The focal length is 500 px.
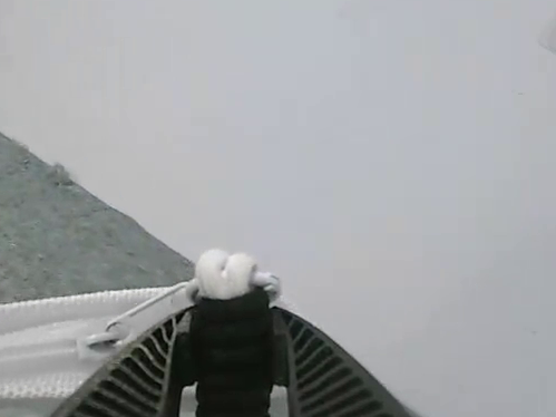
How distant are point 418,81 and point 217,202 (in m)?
0.230

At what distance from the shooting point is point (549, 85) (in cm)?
38.9

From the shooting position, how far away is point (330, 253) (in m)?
0.486

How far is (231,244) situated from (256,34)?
21.1 centimetres

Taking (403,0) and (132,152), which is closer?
(403,0)

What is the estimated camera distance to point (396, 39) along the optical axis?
42.1 centimetres

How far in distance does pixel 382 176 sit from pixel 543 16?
17.2cm

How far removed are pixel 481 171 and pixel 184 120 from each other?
0.290 metres

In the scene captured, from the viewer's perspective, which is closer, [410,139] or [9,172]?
[410,139]

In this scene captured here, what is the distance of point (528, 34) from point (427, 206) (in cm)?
15.4

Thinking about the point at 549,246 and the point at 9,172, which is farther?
the point at 9,172

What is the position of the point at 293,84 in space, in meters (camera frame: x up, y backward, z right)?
(0.114, -0.464, 0.014)

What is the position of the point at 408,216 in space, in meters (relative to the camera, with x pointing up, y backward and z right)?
(-0.007, -0.448, 0.116)

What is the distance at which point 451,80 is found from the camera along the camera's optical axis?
41.1 cm

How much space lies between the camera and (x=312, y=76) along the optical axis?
45.6 cm

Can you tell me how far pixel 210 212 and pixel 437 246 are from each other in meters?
0.232

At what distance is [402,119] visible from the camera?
1.417ft

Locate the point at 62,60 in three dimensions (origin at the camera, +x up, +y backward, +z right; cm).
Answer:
(16.4, -56.1, -23.9)

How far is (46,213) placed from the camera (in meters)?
0.520

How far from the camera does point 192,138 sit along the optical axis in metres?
0.521

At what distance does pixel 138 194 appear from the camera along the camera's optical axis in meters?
0.563
